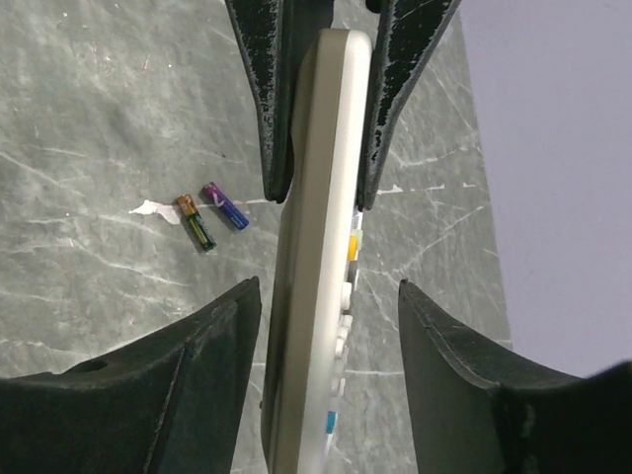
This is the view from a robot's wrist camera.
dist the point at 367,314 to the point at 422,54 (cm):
36.3
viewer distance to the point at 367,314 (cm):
44.7
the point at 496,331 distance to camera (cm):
67.7
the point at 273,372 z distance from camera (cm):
12.5
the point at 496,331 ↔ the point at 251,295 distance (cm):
63.8
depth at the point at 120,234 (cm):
28.0
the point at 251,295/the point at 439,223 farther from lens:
point at 439,223
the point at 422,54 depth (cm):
10.9
